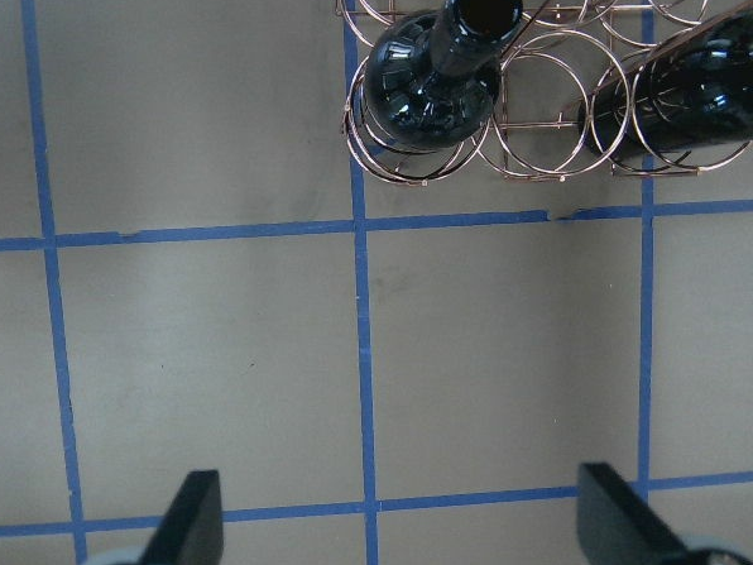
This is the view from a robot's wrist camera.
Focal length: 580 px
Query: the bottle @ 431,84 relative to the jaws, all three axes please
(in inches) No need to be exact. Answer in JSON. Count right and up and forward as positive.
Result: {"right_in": 1, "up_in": 5, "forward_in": 5}
